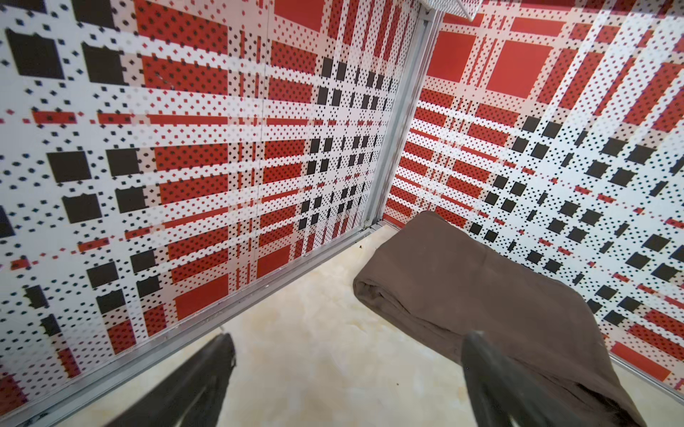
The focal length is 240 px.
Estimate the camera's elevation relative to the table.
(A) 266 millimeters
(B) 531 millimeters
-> (A) 266 millimeters
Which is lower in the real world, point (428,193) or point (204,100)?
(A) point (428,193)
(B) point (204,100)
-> (A) point (428,193)
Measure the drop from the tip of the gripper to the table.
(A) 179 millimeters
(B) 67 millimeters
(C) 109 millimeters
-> (A) 179 millimeters
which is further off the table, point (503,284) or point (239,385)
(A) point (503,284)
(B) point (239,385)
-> (A) point (503,284)
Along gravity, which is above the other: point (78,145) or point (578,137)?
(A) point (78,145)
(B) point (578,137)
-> (B) point (578,137)
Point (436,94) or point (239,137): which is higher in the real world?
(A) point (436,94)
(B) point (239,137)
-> (A) point (436,94)
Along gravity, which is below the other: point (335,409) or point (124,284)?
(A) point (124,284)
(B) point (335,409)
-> (B) point (335,409)
